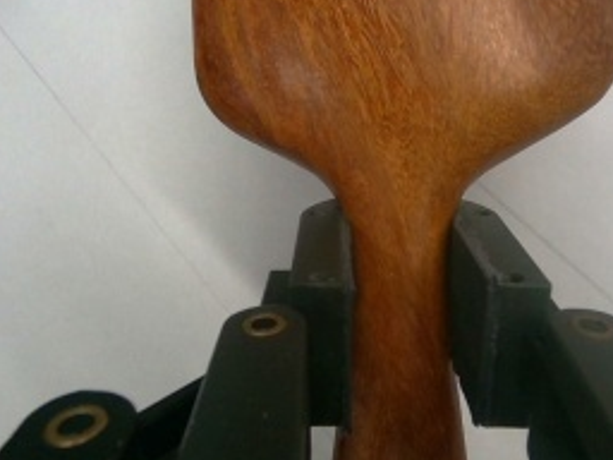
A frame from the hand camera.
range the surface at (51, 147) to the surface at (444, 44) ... 18cm
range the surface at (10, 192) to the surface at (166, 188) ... 6cm
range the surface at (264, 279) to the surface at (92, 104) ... 11cm
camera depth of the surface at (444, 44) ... 8cm
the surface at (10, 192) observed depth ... 21cm
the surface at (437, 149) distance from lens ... 8cm
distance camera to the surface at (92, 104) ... 22cm
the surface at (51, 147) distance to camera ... 21cm
